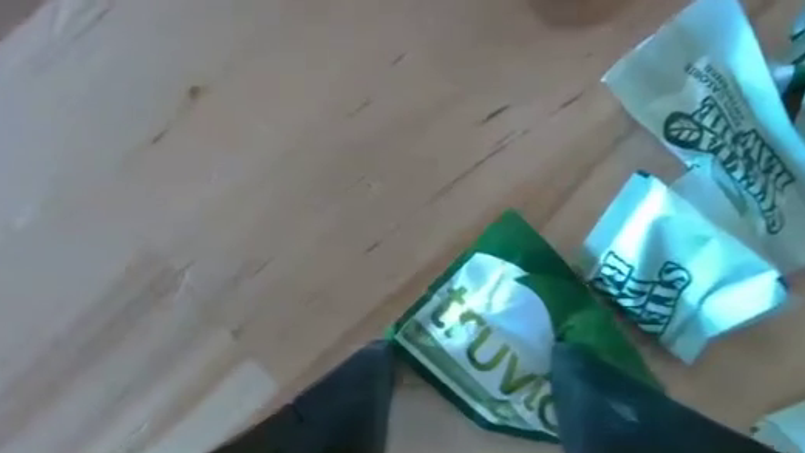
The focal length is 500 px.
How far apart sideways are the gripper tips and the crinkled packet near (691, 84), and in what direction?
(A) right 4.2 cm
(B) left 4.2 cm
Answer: A
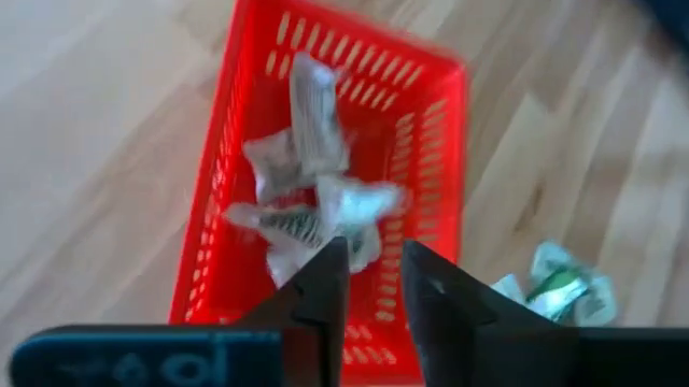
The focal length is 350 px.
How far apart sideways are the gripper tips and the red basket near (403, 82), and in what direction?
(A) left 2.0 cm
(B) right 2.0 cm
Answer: B
